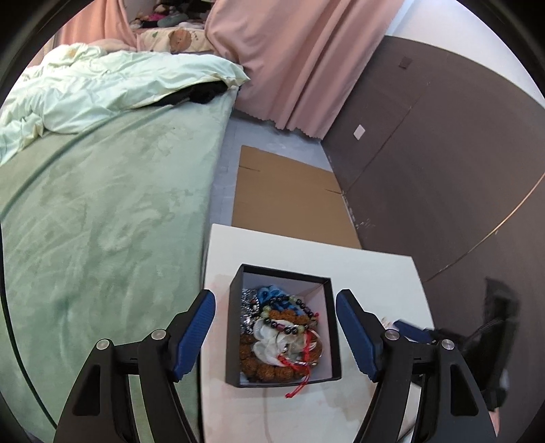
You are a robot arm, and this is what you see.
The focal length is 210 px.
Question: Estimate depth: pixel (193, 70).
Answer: ~17.7 inches

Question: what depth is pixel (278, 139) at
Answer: ~57.3 inches

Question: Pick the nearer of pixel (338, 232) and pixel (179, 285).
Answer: pixel (179, 285)

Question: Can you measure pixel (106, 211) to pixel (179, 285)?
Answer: ~6.2 inches

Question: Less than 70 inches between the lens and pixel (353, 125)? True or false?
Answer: true

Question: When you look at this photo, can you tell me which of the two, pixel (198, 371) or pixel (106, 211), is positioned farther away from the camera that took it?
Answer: pixel (106, 211)

